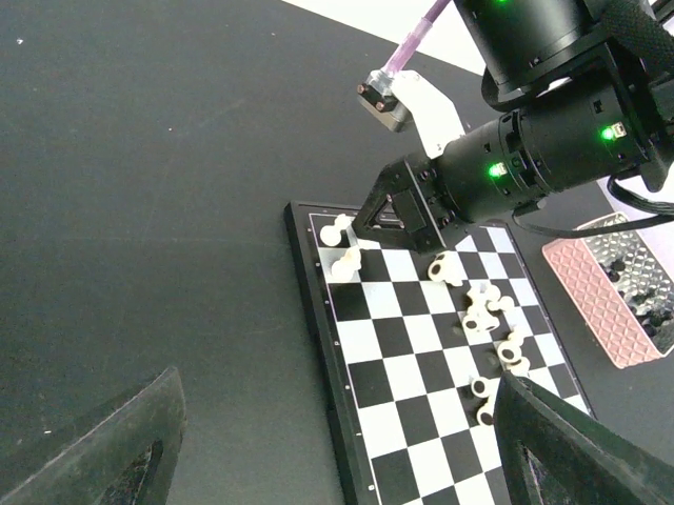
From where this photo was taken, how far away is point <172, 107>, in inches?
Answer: 13.8 inches
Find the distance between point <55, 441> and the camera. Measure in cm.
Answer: 6.1 centimeters
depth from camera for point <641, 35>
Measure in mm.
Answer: 176 millimeters
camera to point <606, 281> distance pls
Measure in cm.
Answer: 47.2 centimeters
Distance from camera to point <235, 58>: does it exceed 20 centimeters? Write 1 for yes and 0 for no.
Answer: 1
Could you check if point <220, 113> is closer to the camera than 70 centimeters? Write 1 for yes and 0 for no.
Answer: 1
